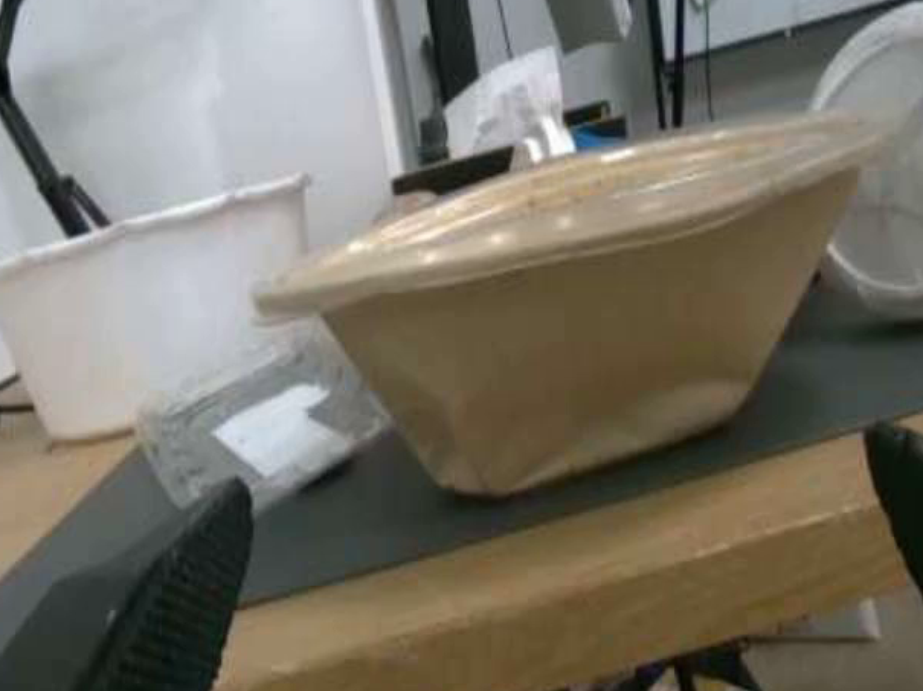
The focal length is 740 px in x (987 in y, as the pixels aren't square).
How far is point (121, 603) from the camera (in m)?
0.088
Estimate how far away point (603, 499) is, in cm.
22.0
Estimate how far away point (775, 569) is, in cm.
18.8
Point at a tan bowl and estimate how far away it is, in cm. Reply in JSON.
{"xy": [569, 298], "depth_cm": 19.2}
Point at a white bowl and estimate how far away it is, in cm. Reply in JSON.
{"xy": [141, 304], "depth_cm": 43.2}
